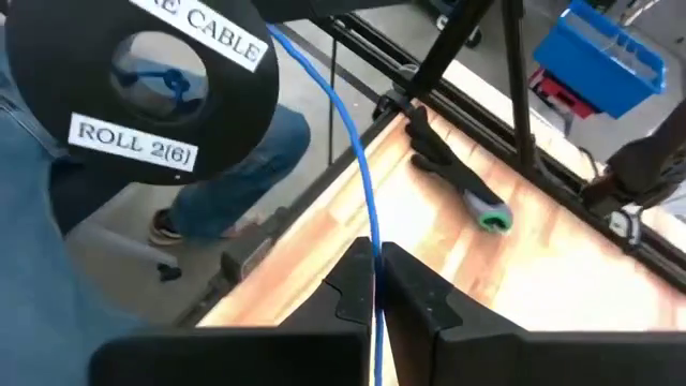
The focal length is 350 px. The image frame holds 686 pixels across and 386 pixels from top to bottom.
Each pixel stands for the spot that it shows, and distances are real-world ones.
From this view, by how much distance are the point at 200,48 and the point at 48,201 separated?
562 mm

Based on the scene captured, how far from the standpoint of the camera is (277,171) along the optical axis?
2.228ft

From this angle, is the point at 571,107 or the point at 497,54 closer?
the point at 571,107

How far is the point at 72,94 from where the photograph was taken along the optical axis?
91 mm

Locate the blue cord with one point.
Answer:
(356, 144)

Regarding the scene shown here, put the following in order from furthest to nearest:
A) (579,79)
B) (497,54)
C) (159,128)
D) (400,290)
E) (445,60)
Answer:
(497,54) → (579,79) → (445,60) → (159,128) → (400,290)

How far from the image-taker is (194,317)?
337 mm

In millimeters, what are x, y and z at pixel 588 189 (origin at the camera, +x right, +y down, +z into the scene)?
(414, -10, 582)

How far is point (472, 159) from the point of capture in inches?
22.94

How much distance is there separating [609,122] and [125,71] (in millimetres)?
2840

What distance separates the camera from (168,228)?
3.278 ft

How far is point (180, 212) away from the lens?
0.91 metres

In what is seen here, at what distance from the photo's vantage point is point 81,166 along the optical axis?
605 millimetres

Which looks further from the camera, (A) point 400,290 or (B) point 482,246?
(B) point 482,246

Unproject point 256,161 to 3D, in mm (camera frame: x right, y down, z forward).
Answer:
(-164, -63, 648)

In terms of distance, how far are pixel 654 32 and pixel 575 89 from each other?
300.2cm

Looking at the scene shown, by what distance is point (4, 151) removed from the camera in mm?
476

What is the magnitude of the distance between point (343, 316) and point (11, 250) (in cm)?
51.0
